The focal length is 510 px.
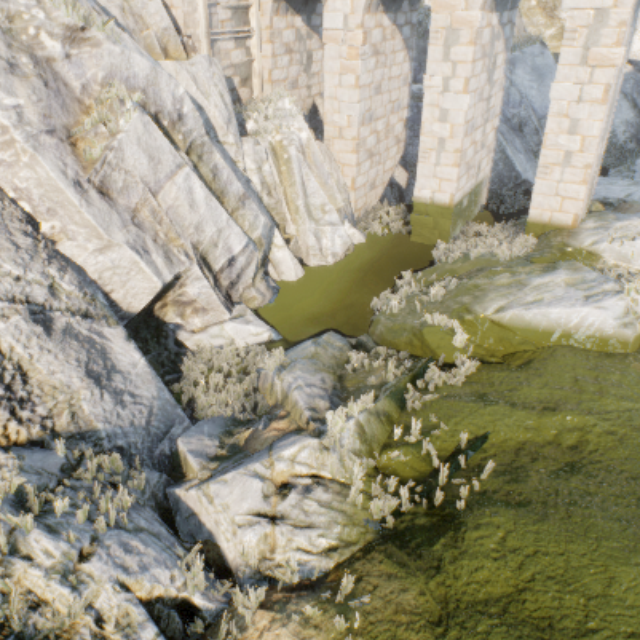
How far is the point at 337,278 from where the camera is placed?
13531 mm

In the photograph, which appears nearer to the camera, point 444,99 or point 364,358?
point 364,358

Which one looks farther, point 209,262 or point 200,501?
point 209,262

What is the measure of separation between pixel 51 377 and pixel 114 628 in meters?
3.63

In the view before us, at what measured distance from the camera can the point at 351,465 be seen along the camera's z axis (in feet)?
24.0

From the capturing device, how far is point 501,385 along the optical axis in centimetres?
860

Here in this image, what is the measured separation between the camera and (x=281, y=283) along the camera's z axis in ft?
43.6

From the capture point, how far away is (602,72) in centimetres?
1099

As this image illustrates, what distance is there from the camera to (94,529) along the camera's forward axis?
5952 mm

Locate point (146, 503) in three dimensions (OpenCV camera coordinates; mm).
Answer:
(-2380, 2431, 7090)

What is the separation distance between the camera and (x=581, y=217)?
1367cm

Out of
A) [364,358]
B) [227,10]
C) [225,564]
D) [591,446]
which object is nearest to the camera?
[225,564]

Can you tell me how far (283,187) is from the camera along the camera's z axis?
45.8ft

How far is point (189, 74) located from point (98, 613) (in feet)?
35.3

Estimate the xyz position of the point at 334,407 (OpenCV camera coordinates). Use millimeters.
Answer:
(193, 1375, 8665)

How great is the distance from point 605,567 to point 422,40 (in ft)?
62.3

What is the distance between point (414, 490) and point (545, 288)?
4.94 m

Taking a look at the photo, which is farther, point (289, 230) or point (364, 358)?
point (289, 230)

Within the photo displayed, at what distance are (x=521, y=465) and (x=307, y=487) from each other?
2898 millimetres

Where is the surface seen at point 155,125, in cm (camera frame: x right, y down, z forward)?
(-319, -378, 924)

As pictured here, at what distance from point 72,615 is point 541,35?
26681 millimetres

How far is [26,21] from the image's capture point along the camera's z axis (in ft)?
27.0

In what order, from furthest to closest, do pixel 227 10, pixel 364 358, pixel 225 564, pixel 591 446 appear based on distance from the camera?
1. pixel 227 10
2. pixel 364 358
3. pixel 591 446
4. pixel 225 564
